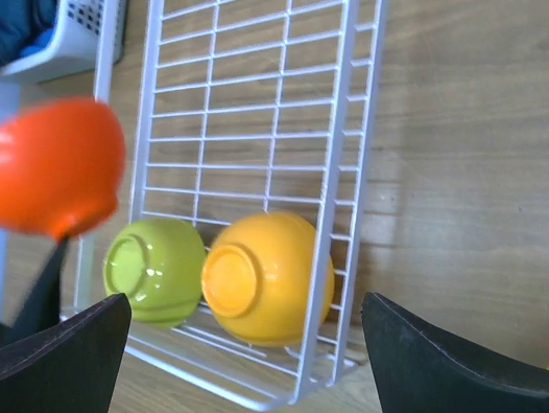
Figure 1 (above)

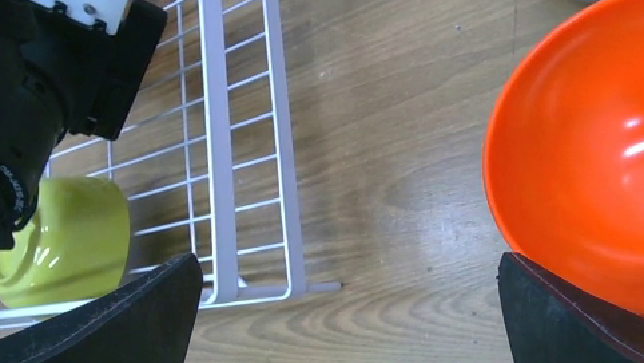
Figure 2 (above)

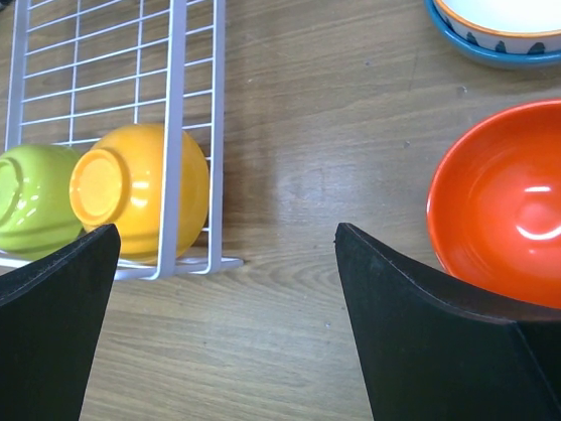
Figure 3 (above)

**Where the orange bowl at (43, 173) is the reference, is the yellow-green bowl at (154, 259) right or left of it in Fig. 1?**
Right.

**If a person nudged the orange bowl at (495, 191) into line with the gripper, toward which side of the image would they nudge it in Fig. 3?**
Left.

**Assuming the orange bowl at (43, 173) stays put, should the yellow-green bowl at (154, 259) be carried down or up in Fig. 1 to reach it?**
Up.

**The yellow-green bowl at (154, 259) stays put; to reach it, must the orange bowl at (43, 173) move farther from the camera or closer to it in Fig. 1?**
Farther.

